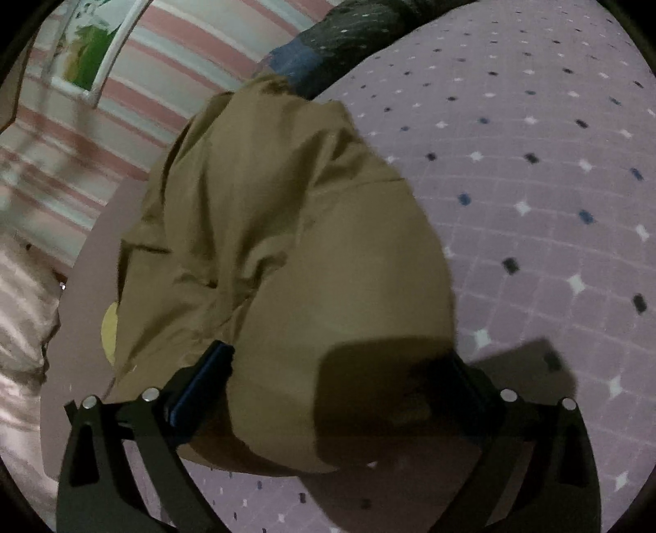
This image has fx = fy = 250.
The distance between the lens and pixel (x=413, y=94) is 8in.
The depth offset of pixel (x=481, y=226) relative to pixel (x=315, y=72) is -9in.
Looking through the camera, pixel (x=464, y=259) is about 5in away.
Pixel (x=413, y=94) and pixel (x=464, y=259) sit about 7in from each other.
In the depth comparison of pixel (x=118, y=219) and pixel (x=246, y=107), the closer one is pixel (x=246, y=107).
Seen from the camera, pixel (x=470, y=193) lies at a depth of 5in.
